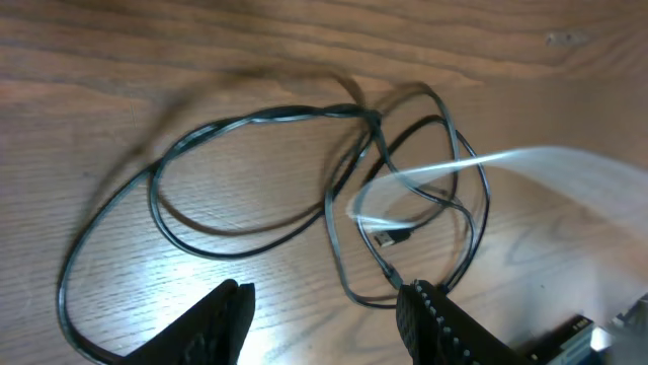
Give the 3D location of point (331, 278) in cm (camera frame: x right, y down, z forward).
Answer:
(0.4, 8.0, 27.7)

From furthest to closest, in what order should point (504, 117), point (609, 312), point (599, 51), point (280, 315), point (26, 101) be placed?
point (609, 312), point (599, 51), point (504, 117), point (280, 315), point (26, 101)

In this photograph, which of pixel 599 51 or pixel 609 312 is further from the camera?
pixel 609 312

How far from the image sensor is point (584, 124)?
427mm

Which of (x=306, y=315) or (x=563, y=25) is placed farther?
(x=563, y=25)

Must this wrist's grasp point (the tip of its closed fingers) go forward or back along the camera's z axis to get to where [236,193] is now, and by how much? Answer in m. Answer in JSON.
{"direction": "forward", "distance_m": 0.127}

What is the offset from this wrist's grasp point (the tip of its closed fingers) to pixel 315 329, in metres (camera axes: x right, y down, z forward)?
(-0.008, 0.091, 0.185)

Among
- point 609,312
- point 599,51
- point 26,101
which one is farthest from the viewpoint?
point 609,312

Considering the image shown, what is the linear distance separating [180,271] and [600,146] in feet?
1.820

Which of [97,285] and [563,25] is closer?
[97,285]

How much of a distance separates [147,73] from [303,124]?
0.331ft

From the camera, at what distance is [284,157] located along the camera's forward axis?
233mm

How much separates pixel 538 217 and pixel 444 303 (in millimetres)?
420

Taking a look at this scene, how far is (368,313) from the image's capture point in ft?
1.007

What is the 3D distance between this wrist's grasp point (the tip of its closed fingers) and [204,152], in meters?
0.145

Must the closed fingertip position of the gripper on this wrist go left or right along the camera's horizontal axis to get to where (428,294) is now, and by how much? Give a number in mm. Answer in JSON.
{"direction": "right", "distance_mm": 27}

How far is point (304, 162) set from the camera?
0.795ft

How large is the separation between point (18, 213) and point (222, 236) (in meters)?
0.107

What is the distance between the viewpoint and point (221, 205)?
0.719 ft

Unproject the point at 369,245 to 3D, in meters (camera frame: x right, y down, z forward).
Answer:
(0.037, 0.055, 0.286)

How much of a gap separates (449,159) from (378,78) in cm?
11.3

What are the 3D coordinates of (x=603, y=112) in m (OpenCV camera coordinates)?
(0.380, -0.097, 0.446)

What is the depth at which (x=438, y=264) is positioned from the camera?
34.2 cm

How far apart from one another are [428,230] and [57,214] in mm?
289

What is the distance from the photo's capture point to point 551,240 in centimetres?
44.9

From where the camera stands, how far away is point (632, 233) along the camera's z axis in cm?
58.9

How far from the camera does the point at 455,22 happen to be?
28.4 cm
